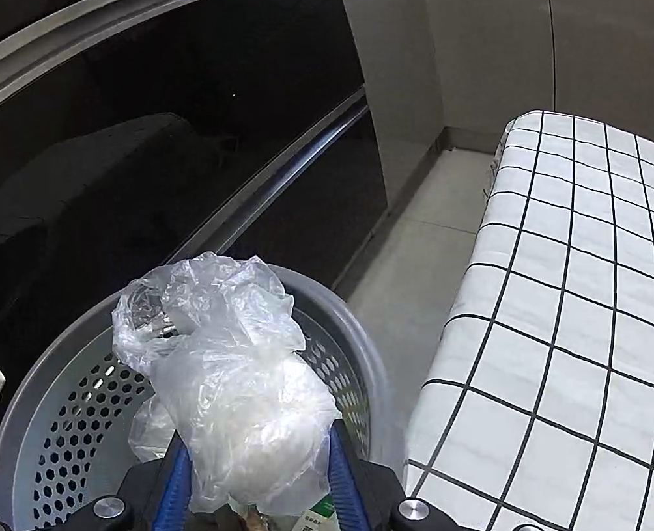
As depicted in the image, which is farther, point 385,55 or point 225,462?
point 385,55

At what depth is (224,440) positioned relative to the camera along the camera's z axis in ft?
0.318

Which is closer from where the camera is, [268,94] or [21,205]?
[21,205]

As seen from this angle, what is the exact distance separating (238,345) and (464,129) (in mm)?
1237

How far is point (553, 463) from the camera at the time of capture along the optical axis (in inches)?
5.92

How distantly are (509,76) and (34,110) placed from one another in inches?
44.13

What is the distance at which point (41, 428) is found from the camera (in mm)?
220

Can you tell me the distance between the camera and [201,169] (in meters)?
0.435

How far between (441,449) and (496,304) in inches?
3.82

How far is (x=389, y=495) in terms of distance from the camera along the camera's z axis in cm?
7.8

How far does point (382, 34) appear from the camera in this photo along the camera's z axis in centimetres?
74.4

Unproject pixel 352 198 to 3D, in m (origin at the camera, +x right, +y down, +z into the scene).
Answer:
(0.051, -0.128, 0.758)

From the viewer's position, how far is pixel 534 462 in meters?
0.153

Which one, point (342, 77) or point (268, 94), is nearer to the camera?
point (268, 94)

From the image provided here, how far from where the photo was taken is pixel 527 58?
0.901 metres

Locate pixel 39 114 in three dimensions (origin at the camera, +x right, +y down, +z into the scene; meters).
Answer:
(-0.231, -0.143, 0.260)

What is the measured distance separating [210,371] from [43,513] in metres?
0.222
